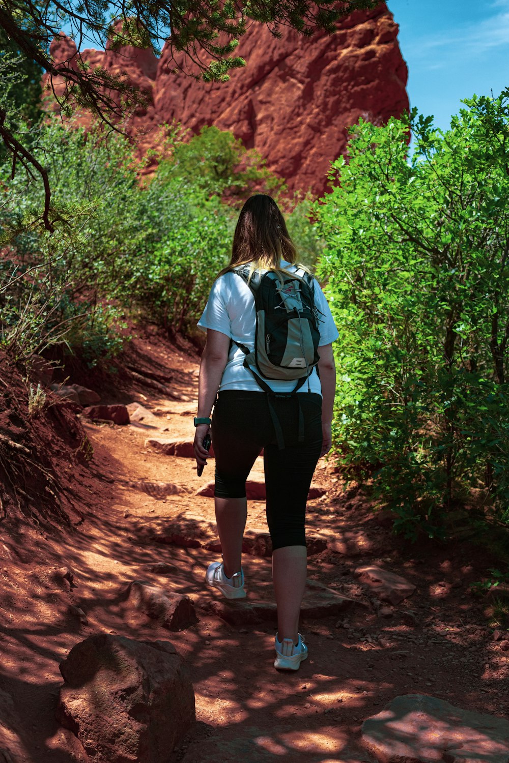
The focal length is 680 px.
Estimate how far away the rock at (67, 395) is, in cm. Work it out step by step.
Opposite edges: (50, 387), (79, 398)
Physical size ~ 30.6 cm
Size in pixels = sqrt((79 - 50)**2 + (398 - 387)**2) = 31 px
Depth = focal length * physical size / size in pixels = 680 * 30.6 / 31 = 671.2 cm
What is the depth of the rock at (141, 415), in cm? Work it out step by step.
Opposite edges: (126, 406), (159, 426)
Physical size ~ 44.3 cm
Size in pixels = sqrt((159 - 126)**2 + (426 - 406)**2) = 39 px
Depth = focal length * physical size / size in pixels = 680 * 44.3 / 39 = 772.4 cm
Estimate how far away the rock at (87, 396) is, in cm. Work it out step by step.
Opposite edges: (75, 383), (87, 406)
Physical size ~ 27.4 cm
Size in pixels = sqrt((87 - 75)**2 + (406 - 383)**2) = 26 px
Depth = focal length * physical size / size in pixels = 680 * 27.4 / 26 = 716.6 cm
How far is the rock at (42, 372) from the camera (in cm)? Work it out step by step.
Opposite edges: (42, 357), (42, 384)
Physical size ~ 24.5 cm
Size in pixels = 384 - 357 = 27 px
Depth = focal length * physical size / size in pixels = 680 * 24.5 / 27 = 617.0 cm
